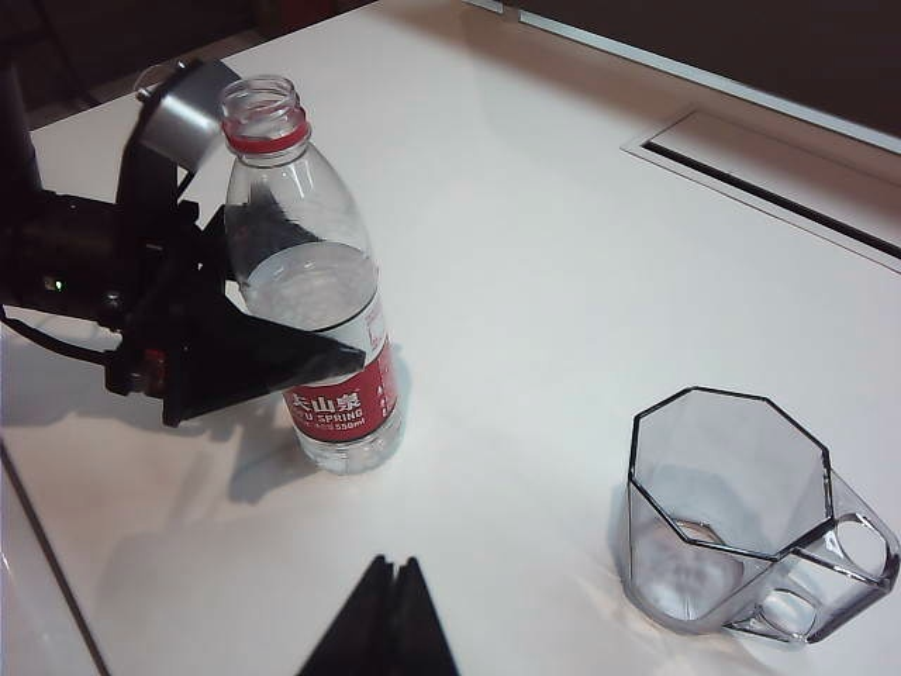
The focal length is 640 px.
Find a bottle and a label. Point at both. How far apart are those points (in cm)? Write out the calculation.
Bottle: pixel (304, 268), depth ≈ 25.9 cm
Label: pixel (339, 409), depth ≈ 32.4 cm
Difference in the image plane ≈ 6.4 cm
Depth difference = 32.4 - 25.9 = 6.5 cm
Distance = √(difference in the image plane² + depth difference²) = √(6.4² + 6.5²) = 9.1 cm
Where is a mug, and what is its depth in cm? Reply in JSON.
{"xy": [790, 562], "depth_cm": 24.5}
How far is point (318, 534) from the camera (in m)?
0.365
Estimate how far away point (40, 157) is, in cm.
67.0
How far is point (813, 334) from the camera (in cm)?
44.4
